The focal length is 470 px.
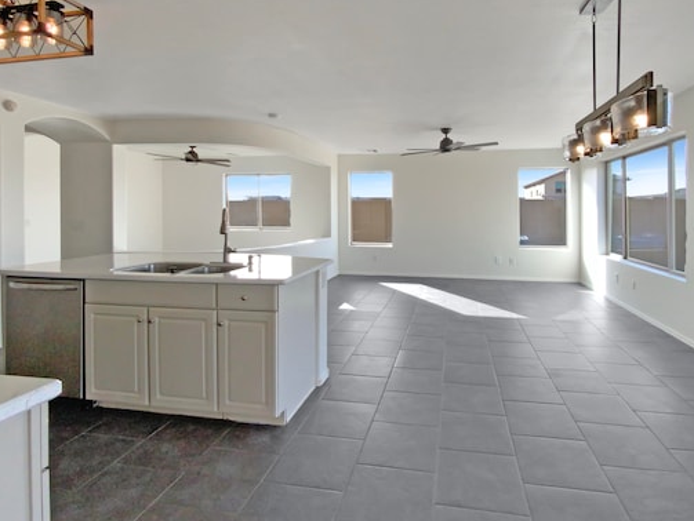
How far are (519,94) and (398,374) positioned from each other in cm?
282

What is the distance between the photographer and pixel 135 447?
248 cm

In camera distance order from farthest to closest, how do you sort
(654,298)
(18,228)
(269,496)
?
(654,298) > (18,228) > (269,496)

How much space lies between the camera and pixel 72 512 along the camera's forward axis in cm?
193

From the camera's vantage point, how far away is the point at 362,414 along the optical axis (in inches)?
115

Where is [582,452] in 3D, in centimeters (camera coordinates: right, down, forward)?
(119, 97, 250)

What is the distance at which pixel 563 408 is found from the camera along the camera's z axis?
9.97 ft

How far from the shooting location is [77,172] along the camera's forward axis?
563 cm

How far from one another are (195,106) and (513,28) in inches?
131

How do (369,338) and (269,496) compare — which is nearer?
(269,496)

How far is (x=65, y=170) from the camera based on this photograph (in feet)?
18.6

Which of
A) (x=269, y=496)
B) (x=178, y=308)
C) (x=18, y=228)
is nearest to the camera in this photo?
(x=269, y=496)

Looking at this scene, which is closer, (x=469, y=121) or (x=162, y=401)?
(x=162, y=401)

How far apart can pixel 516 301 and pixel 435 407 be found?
3.96m

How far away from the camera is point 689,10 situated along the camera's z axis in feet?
8.42

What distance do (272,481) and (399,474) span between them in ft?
1.92

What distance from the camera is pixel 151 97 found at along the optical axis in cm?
441

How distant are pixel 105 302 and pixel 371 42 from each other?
2.33 meters

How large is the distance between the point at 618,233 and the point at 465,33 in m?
5.11

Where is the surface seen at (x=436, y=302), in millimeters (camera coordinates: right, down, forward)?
(1193, 552, 6418)

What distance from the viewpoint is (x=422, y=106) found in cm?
491

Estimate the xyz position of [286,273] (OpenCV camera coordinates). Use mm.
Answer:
(-356, 73, 2766)

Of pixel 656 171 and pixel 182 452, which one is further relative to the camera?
pixel 656 171
